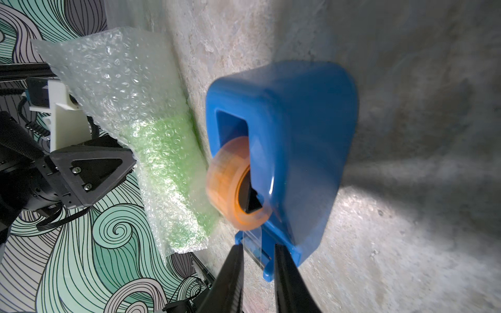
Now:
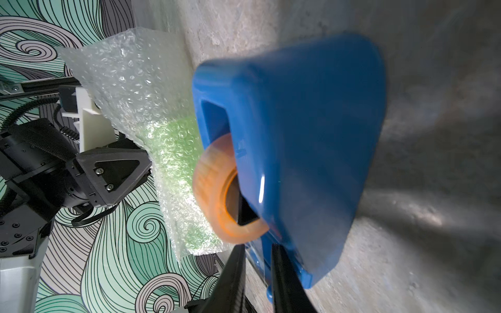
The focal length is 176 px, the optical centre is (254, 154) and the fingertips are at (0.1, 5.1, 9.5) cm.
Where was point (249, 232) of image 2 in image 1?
[254, 219]
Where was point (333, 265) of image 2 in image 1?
[315, 248]
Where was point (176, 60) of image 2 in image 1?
[164, 60]
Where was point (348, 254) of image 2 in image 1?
[327, 235]
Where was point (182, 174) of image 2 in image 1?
[168, 173]
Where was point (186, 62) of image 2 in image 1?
[173, 63]
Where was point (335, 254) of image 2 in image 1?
[318, 237]
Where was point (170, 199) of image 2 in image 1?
[154, 198]
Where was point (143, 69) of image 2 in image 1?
[130, 68]
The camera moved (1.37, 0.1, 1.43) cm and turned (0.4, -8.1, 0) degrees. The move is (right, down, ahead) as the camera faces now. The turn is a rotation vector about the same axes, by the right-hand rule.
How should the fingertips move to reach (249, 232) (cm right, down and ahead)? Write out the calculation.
In image 1: (254, 219)
Lens distortion: small
With the camera's turn undone = (254, 219) rotated by (-0.4, 8.1, 0) degrees = (279, 221)
Shift in x = 279 - 249 = 30 px
Pixels from centre = 279 - 254 = 25 px
Depth = (focal length * move right - pixels from centre * move ahead) / shift = (176 * 1.37 - 25 * 1.43) / 30 = (241.12 - 35.75) / 30 = 205.37 / 30 = 6.8 cm
Right of the camera ~ -0.2 cm
Down from the camera ~ 2.8 cm
Offset = (right, down, depth) - fingertips = (-0.2, 2.8, 6.8) - (0.1, 5.1, 9.5) = (-0.3, -2.3, -2.7) cm
If I closed now, would that point be between the fingertips? no
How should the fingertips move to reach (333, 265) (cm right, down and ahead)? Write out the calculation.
In image 1: (315, 248)
Lens distortion: small
With the camera's turn undone = (315, 248) rotated by (-0.4, 8.1, 0) degrees = (345, 256)
Shift in x = 345 - 333 = 12 px
Pixels from centre = 345 - 254 = 91 px
Depth = (focal length * move right - pixels from centre * move ahead) / shift = (176 * 1.37 - 91 * 1.43) / 12 = (241.12 - 130.13) / 12 = 110.99 / 12 = 9.2 cm
Right of the camera ~ 4.2 cm
Down from the camera ~ 5.4 cm
Offset = (right, down, depth) - fingertips = (4.2, 5.4, 9.2) - (0.1, 5.1, 9.5) = (4.1, 0.3, -0.3) cm
If I closed now, would that point be between the fingertips? maybe
